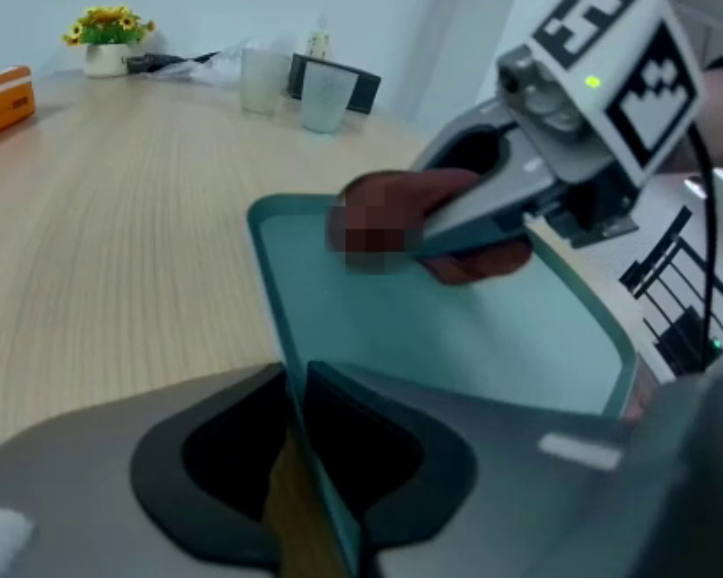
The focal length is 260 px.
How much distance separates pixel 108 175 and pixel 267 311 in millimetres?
184

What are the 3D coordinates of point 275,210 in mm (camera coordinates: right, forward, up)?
(-62, 182, 57)

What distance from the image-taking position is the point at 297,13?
20.06 inches

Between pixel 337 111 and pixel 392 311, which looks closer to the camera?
pixel 392 311

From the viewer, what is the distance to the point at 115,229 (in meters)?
0.12

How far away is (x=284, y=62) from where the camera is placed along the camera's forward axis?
297 millimetres

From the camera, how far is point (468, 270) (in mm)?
189

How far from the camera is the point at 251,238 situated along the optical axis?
0.15 metres

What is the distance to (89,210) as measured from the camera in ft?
0.38

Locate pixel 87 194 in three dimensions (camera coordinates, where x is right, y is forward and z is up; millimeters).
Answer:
(-197, 120, 62)

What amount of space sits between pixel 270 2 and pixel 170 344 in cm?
90.2

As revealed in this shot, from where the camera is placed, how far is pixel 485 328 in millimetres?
193

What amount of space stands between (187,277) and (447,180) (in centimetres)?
16.8

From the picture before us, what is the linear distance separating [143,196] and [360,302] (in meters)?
0.17

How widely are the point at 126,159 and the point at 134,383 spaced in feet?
0.69

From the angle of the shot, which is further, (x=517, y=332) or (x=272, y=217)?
(x=517, y=332)

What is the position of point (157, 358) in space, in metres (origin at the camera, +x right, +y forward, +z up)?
(-0.085, 0.094, -0.034)

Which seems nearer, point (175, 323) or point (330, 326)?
point (175, 323)

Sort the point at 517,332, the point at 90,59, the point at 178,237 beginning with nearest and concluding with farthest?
the point at 178,237, the point at 517,332, the point at 90,59

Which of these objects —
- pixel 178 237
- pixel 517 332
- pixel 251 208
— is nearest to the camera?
pixel 178 237

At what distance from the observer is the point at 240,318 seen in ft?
0.41

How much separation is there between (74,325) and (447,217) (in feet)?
0.68

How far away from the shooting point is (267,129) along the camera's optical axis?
1.000ft
